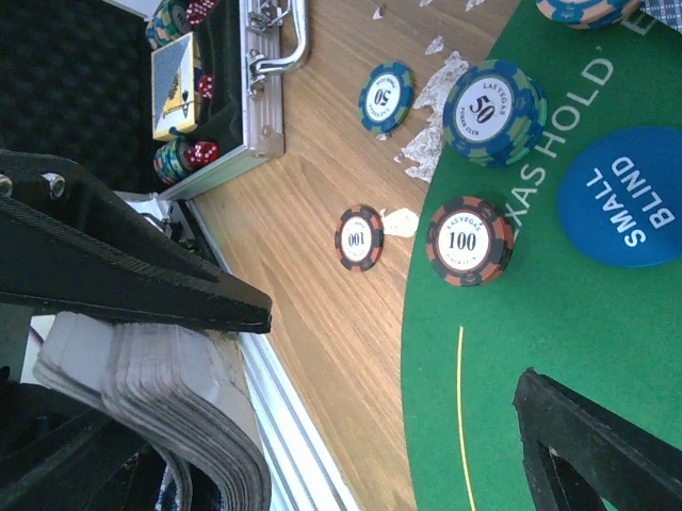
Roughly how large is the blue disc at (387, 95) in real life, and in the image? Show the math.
True span ~ 3.9 cm
Opposite edges: (370, 131), (403, 64)
Span in pixels = sqrt((403 - 370)**2 + (131 - 64)**2) = 75 px
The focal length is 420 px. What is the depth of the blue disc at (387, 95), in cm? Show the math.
Distance = focal length * true span / span in pixels = 420 * 3.9 / 75 = 21.8 cm
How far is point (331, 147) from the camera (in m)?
0.27
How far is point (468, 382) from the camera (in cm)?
19.5
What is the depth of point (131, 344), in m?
0.08
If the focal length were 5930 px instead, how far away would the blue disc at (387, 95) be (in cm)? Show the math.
Distance = focal length * true span / span in pixels = 5930 * 3.9 / 75 = 308.4 cm
